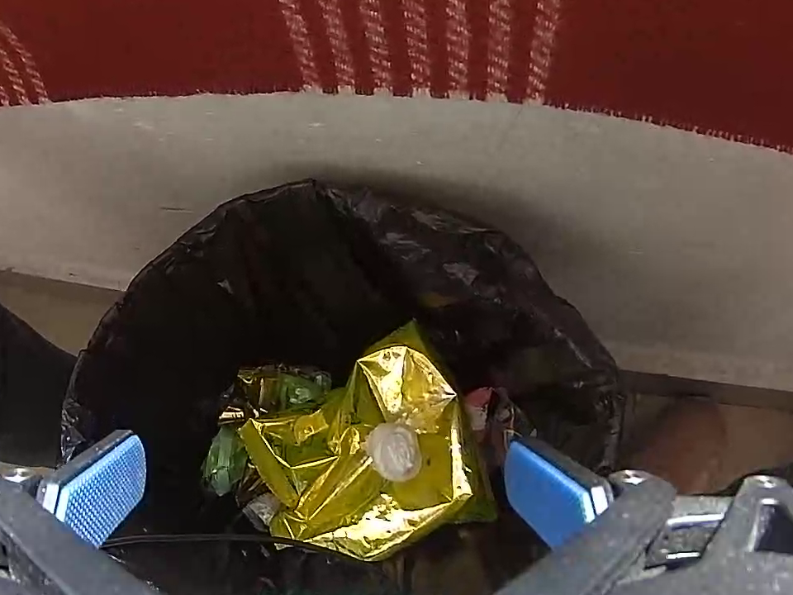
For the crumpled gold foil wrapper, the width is 15.0 centimeters.
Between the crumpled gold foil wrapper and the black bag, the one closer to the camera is the black bag.
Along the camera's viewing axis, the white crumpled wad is 36.5 centimeters out.
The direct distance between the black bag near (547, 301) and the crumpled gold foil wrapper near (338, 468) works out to 17.0 centimeters.
